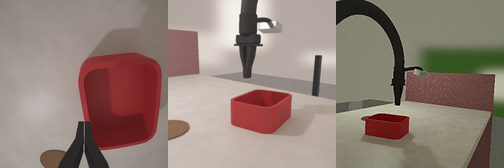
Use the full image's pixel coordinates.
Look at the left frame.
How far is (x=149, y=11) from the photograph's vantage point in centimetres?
20.1

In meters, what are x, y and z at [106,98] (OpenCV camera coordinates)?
(0.041, 0.027, 0.254)

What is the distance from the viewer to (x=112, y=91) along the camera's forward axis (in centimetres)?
24.9

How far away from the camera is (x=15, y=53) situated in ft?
0.76

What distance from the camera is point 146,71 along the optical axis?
21.8cm

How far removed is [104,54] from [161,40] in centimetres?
11.1

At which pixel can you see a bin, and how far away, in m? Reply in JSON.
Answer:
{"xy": [121, 98], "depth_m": 0.254}

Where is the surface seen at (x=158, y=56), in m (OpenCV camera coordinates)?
(0.138, -0.050, 0.228)

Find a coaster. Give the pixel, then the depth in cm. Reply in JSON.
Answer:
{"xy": [52, 159], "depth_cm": 31.5}

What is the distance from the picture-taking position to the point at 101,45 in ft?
0.74

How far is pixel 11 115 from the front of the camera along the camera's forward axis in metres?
0.28

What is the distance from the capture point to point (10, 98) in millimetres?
263

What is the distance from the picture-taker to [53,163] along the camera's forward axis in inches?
12.63
